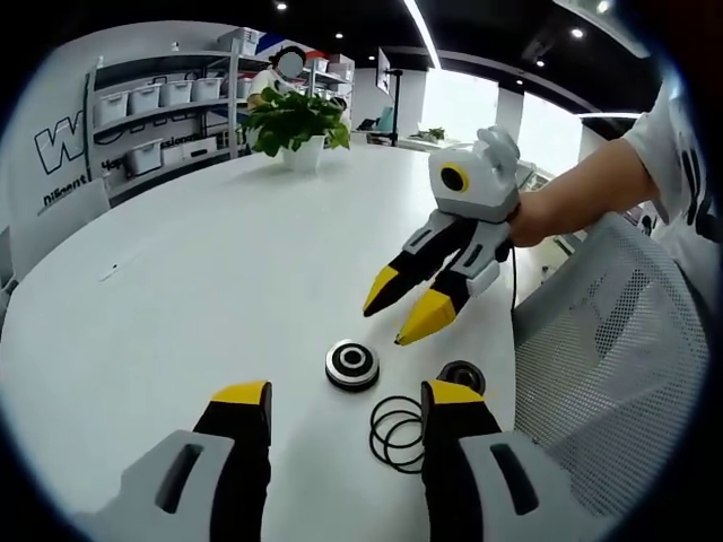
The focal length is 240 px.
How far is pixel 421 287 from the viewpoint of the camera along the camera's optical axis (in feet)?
0.945

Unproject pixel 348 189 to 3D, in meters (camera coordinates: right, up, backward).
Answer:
(-0.028, 0.229, -0.596)

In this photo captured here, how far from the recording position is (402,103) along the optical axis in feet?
13.103

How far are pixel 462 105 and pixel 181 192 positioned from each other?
200.95 inches

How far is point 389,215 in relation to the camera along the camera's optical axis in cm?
46.6

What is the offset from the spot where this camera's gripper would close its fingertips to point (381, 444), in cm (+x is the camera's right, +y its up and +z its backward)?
(1.2, -6.1, -2.6)

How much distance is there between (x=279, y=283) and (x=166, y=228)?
35.5 centimetres

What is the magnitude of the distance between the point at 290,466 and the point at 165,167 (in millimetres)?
2393

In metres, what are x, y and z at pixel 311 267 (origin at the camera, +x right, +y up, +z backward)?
(-0.062, 0.013, -0.306)

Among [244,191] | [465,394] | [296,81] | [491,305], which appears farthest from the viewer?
[296,81]

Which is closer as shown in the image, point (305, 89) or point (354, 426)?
point (354, 426)

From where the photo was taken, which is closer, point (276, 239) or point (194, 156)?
point (276, 239)

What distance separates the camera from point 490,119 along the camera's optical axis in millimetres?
3486

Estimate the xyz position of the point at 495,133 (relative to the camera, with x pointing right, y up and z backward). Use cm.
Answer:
(11.2, 11.8, -14.9)

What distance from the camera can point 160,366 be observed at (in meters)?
0.160

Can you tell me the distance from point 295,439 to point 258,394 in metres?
0.080

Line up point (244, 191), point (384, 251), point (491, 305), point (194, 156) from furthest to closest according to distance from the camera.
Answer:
1. point (194, 156)
2. point (244, 191)
3. point (384, 251)
4. point (491, 305)

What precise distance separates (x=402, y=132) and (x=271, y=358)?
519.0 cm

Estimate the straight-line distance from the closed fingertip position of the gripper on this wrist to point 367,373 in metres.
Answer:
0.057

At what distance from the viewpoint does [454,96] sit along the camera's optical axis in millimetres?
3551

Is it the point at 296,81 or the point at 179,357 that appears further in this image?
the point at 296,81

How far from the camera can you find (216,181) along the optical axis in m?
0.680

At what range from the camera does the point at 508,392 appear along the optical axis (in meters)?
0.173

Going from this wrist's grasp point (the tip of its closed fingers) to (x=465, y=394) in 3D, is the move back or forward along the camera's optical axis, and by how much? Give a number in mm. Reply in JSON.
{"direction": "back", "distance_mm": 27}

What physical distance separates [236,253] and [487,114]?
5261 mm

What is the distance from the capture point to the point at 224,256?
1.023 ft

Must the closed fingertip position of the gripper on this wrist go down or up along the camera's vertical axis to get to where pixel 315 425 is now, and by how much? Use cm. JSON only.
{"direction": "down", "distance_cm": 4.9}
